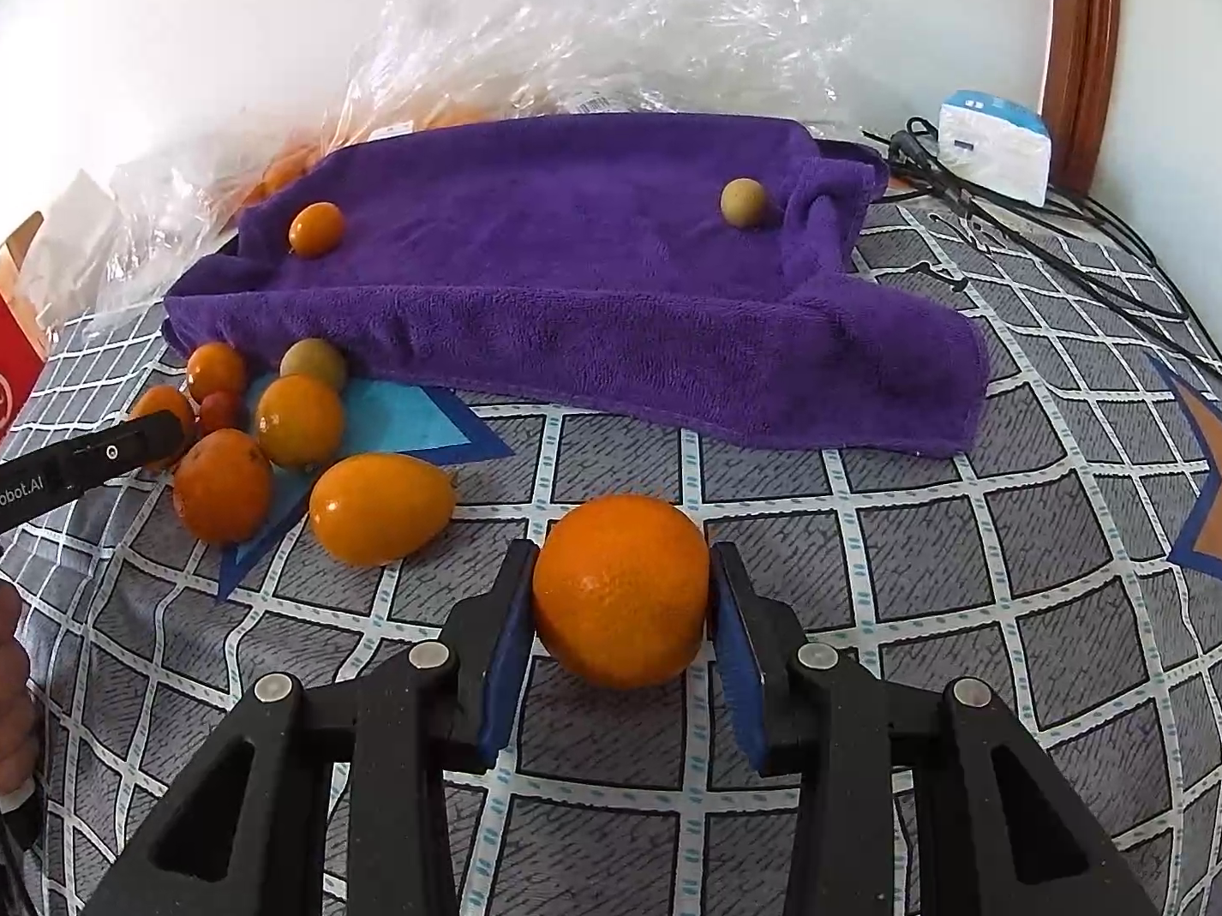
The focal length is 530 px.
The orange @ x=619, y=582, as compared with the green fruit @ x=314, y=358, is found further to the right in the image.
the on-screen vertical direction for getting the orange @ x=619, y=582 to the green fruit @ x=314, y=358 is up
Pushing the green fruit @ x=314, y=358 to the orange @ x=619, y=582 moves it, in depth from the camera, closer
